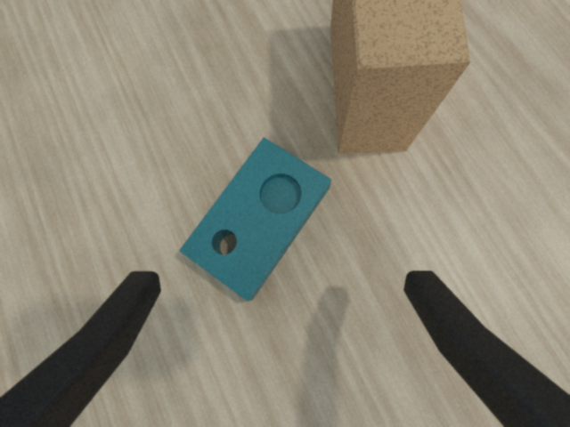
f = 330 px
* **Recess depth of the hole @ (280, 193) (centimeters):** 0.5
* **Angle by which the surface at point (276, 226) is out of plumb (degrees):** 90
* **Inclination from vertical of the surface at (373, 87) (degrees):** 0
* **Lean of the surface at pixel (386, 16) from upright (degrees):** 90
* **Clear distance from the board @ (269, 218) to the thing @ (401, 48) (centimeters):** 1.7
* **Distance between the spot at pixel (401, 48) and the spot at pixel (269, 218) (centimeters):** 8.1
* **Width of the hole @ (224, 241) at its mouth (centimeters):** 1.1
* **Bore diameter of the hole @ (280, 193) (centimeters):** 1.9
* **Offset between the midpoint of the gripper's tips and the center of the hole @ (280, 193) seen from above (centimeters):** 4.0
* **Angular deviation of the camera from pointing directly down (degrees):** 13
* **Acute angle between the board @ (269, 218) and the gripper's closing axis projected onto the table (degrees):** 55
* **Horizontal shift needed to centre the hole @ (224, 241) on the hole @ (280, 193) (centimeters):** 3.3
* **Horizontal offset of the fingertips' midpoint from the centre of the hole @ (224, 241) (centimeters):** 3.4
